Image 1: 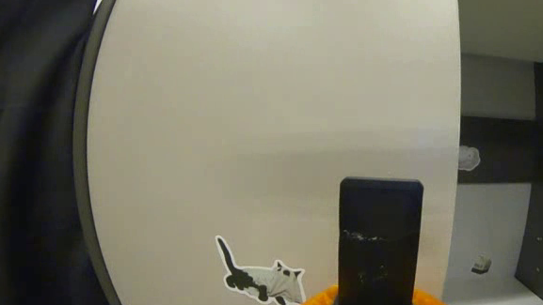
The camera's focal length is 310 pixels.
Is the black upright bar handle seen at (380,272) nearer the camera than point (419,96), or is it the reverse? the black upright bar handle seen at (380,272)
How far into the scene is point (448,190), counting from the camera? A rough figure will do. 133 millimeters
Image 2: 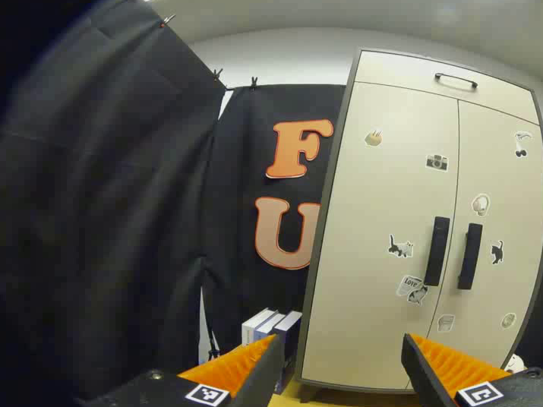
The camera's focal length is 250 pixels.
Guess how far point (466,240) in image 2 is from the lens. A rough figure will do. 340 millimeters
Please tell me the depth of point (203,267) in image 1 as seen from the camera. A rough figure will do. 185 millimeters
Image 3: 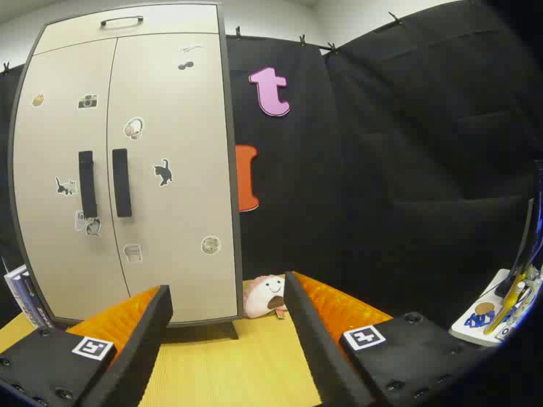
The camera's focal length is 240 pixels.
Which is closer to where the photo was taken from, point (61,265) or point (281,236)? point (61,265)
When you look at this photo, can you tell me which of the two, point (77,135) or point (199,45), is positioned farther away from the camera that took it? point (199,45)
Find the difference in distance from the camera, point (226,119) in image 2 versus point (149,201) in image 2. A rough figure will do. 339 millimeters
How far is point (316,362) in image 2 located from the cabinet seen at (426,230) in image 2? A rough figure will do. 411 millimeters
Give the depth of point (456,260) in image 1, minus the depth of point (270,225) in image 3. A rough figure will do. -768 millimeters
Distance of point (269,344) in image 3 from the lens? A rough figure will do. 630 millimeters
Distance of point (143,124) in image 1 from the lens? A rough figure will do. 193 millimeters
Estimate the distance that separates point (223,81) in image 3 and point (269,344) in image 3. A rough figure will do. 864 millimeters
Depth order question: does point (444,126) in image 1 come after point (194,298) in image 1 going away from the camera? no
